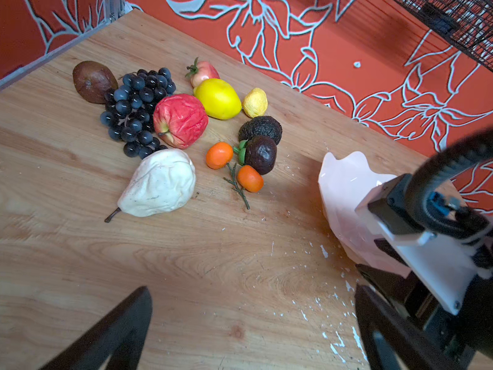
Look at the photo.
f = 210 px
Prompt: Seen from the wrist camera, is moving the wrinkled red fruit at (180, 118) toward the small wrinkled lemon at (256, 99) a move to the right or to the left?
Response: right

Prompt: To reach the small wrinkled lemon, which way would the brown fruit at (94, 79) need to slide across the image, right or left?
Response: right

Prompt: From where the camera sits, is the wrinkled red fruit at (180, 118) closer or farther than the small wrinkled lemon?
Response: closer

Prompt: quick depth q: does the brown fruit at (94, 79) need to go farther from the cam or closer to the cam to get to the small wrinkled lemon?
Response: farther

